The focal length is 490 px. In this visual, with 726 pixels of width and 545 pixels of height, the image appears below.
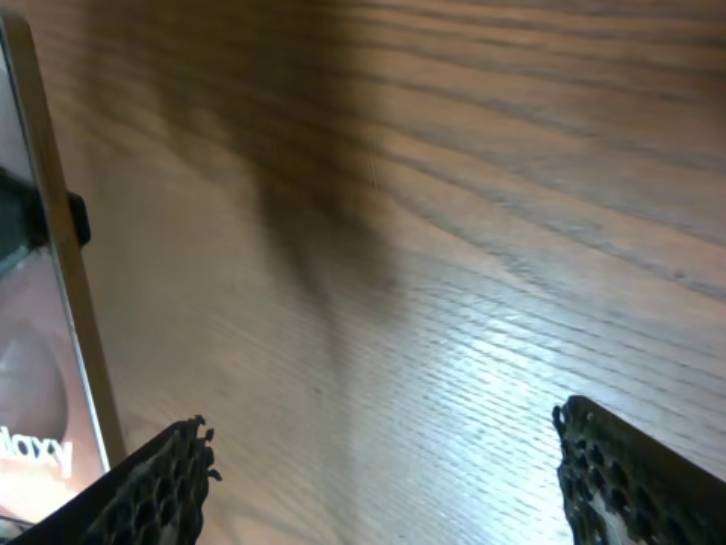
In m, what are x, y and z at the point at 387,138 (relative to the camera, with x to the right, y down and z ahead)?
(0.010, -0.054, 0.197)

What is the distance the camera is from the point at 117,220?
0.323m

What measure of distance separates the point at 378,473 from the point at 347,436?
0.076 ft

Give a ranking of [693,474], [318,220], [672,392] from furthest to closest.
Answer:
[318,220]
[672,392]
[693,474]

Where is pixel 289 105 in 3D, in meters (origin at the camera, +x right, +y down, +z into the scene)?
(-0.033, -0.076, 0.221)

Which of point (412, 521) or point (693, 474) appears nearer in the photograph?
point (693, 474)

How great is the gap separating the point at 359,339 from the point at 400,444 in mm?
52

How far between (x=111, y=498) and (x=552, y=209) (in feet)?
0.495

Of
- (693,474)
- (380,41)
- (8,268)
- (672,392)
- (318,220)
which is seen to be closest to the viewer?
(693,474)

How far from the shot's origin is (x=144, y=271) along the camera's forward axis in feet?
1.040

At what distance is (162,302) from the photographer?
314 millimetres

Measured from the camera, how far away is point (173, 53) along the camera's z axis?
25.8cm

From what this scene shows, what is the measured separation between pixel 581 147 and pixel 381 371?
125 mm

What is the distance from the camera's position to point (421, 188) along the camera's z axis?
19.4 centimetres

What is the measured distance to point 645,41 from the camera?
0.468ft

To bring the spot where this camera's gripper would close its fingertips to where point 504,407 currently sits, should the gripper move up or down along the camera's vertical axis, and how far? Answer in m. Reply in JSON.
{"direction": "down", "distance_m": 0.019}

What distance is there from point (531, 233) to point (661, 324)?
1.98 inches

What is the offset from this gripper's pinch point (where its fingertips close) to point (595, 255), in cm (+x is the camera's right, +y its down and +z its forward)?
(7.8, -4.0, 6.8)

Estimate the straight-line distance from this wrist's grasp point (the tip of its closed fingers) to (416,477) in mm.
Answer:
147

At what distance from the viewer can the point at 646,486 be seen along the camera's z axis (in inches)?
2.64

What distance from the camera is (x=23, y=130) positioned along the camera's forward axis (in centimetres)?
12.9

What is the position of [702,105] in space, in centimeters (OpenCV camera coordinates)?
(9.7, -4.8, 13.8)

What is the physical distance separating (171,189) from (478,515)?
0.233 m

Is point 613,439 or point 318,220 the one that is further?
point 318,220

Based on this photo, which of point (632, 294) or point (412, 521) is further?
point (412, 521)

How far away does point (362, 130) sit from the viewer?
20.3 cm

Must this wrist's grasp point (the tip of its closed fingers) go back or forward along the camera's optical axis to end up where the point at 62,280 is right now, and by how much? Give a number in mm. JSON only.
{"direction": "forward", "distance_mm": 43}
